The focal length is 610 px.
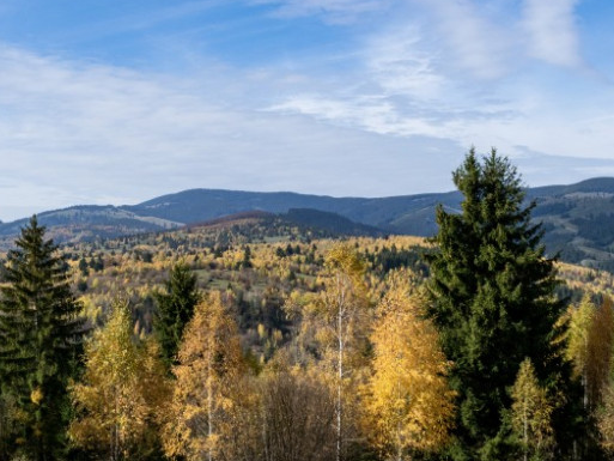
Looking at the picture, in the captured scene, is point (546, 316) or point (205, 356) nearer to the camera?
point (205, 356)

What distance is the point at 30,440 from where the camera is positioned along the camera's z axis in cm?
3939

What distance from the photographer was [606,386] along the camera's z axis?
57.7 metres

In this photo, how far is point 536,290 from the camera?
117ft

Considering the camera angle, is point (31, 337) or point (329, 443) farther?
point (31, 337)

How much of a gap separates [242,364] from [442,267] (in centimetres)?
1300

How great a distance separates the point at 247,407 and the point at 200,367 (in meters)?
3.22

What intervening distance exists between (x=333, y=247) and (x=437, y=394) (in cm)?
793

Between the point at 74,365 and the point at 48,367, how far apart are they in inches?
79.9

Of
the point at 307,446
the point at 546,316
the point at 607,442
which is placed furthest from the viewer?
the point at 607,442

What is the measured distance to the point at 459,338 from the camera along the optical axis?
3514 cm

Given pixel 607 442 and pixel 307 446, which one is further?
pixel 607 442

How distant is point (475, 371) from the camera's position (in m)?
34.8

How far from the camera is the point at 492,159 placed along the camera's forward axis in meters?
37.2

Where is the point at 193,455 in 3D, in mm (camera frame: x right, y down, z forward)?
(-5548, 10966, 29268)

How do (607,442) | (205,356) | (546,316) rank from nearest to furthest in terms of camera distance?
1. (205,356)
2. (546,316)
3. (607,442)

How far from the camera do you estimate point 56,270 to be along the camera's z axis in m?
40.7

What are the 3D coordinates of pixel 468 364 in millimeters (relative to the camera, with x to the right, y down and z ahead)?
(8668, 7314, 34657)

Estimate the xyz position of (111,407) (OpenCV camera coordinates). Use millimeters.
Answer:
(-10297, 9378, 31244)

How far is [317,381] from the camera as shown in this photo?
91.5 feet

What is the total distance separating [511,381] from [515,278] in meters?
5.66

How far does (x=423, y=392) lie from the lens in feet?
89.7

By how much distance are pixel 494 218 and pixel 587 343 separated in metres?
36.4
